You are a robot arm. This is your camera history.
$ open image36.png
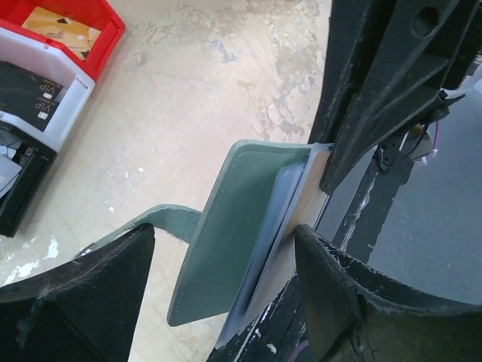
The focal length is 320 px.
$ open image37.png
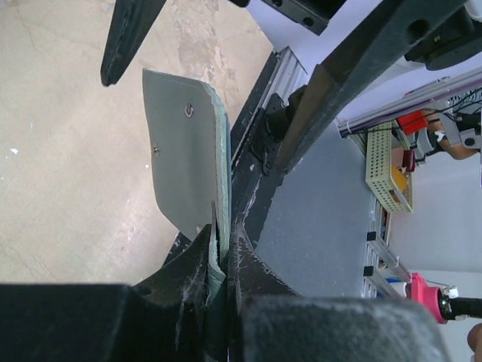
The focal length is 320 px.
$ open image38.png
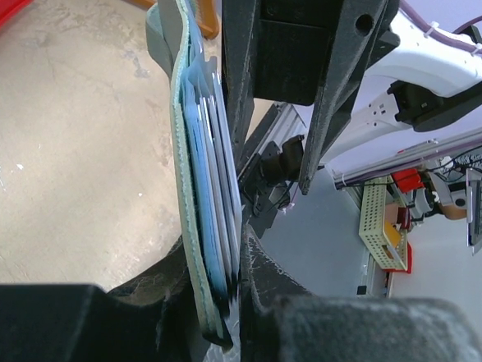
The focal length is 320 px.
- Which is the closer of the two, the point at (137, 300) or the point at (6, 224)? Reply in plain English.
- The point at (137, 300) is closer to the camera.
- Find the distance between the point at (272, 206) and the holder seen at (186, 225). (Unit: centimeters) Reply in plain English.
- I get 66.0 centimeters.
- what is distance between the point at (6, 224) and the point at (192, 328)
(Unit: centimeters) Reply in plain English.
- Looks like 37.3 centimeters.
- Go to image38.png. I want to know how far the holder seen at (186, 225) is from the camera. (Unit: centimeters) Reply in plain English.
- 8.6 centimeters from the camera.
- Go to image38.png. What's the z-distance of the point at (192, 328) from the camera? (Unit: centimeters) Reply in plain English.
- The depth is 9.7 centimeters.
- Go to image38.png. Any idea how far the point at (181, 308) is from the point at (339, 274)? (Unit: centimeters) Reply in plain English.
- approx 87.2 centimeters
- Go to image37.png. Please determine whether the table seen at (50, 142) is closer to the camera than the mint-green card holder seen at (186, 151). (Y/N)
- N
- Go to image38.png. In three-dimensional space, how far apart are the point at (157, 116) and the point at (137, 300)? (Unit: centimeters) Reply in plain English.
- About 54.2 centimeters apart.
